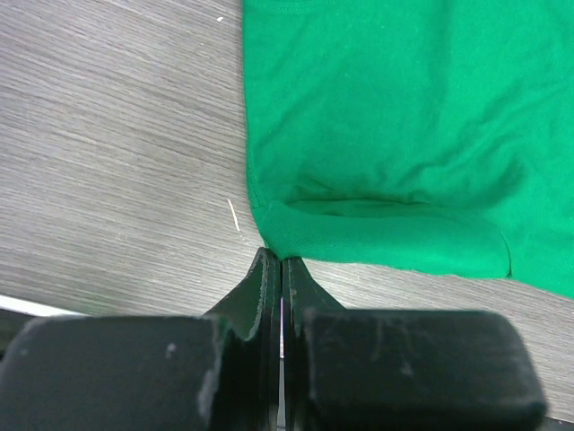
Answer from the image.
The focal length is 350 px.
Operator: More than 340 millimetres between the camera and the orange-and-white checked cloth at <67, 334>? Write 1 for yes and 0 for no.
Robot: not in the image
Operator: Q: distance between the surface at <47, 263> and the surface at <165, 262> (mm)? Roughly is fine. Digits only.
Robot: 77
